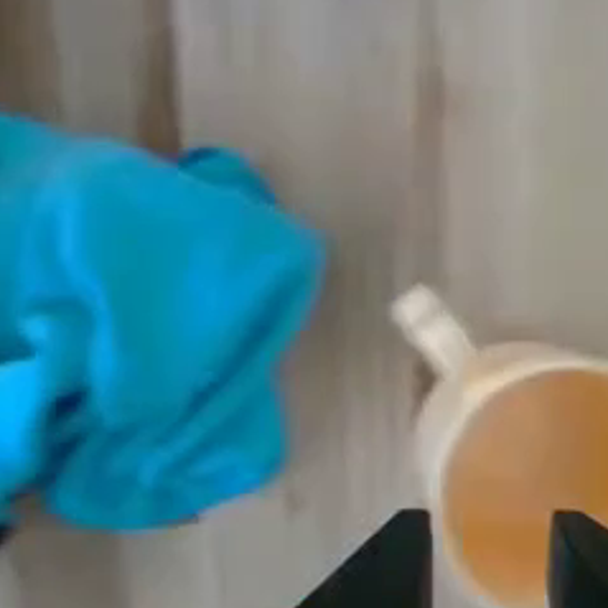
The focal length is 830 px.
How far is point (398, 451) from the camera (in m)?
0.34
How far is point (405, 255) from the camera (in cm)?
32.7
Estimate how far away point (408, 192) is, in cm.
32.4
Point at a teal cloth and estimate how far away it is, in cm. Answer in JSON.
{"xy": [125, 265], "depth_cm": 26.8}
